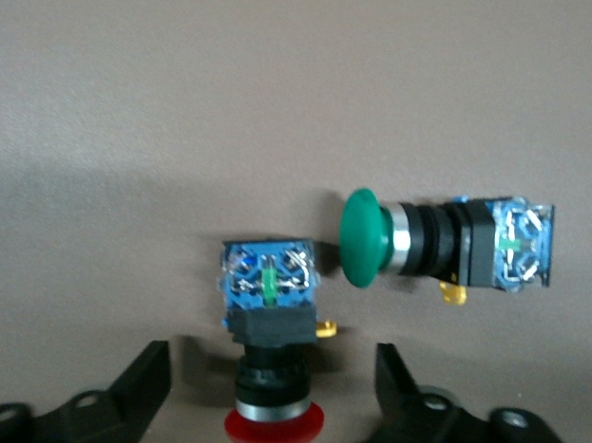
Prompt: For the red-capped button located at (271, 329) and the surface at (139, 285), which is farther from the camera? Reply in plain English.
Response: Ranking the red-capped button located at (271, 329) and the surface at (139, 285) by depth, the farther comes out as the surface at (139, 285).

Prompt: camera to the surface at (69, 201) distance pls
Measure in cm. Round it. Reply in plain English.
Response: In camera coordinates, the surface at (69, 201) has a depth of 15cm.

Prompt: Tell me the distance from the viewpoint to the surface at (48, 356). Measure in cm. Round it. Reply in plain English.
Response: The distance between the lens and the surface at (48, 356) is 15cm.

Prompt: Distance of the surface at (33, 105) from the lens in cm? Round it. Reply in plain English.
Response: The distance from the camera to the surface at (33, 105) is 15cm.

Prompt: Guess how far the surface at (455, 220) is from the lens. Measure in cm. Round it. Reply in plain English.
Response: The distance from the camera to the surface at (455, 220) is 13cm.

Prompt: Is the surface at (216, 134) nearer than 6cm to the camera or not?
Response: no

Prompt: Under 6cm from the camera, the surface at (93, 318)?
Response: no

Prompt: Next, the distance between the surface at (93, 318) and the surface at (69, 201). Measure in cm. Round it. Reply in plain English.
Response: The surface at (93, 318) and the surface at (69, 201) sit about 5cm from each other.

